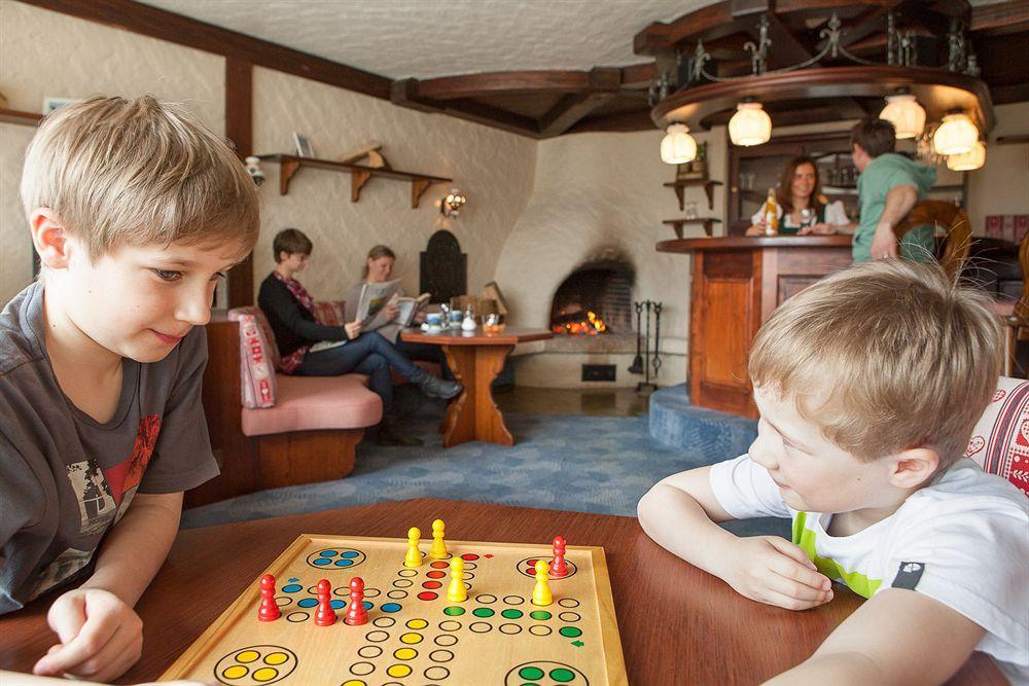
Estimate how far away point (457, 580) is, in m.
0.73
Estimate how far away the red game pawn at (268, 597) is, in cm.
69.0
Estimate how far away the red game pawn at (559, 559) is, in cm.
80.2
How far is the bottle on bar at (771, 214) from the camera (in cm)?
453.1
